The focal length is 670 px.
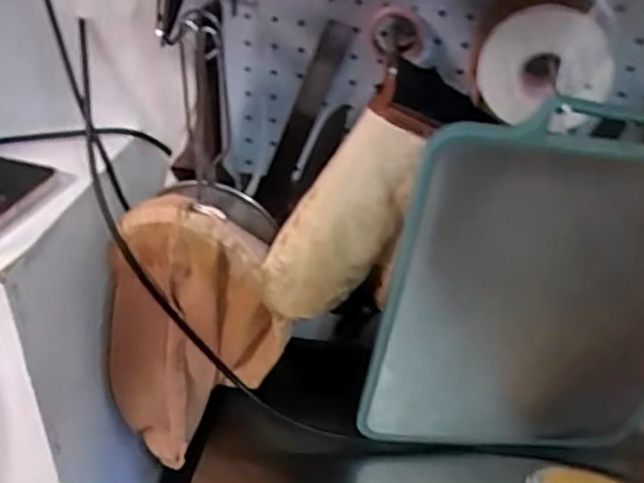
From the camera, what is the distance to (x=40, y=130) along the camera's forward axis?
688 mm

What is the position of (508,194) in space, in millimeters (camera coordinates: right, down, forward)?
(133, -33, 471)

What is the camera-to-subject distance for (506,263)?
512 mm

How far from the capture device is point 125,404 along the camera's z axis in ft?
2.264

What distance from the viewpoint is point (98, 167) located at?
0.648m

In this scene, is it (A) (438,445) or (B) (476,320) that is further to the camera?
(A) (438,445)

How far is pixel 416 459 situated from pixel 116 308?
34.6 centimetres

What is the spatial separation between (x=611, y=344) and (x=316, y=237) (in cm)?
28.0

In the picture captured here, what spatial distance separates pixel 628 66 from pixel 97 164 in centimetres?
49.2

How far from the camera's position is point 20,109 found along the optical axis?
68.0cm

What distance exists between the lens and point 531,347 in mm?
582

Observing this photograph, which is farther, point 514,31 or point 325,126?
point 325,126

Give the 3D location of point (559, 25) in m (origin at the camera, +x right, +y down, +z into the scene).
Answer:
(0.178, -0.162, 0.495)

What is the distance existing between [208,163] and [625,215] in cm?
35.6

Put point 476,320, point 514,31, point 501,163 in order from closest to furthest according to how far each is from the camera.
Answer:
point 501,163 < point 514,31 < point 476,320

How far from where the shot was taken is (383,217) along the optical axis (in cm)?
55.4

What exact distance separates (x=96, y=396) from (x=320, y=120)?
15.17 inches

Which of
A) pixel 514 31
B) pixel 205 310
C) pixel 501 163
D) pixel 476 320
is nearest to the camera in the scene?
pixel 501 163

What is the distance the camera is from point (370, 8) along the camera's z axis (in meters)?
0.601

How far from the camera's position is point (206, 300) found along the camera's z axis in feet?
2.056

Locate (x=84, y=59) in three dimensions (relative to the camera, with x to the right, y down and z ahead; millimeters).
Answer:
(-214, -165, 636)

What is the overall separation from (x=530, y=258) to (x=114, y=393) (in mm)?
432

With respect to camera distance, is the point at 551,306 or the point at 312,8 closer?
the point at 551,306
